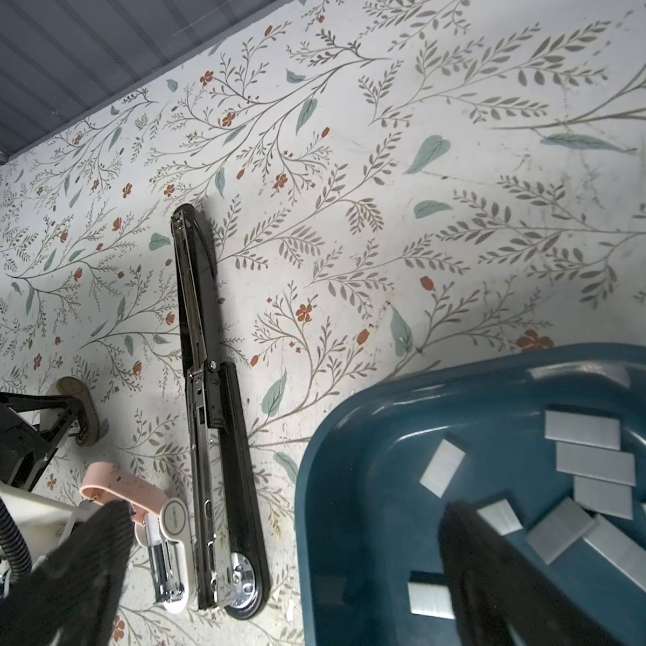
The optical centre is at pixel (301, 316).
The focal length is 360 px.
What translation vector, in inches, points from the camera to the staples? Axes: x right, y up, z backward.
(5.4, -2.5, -6.3)
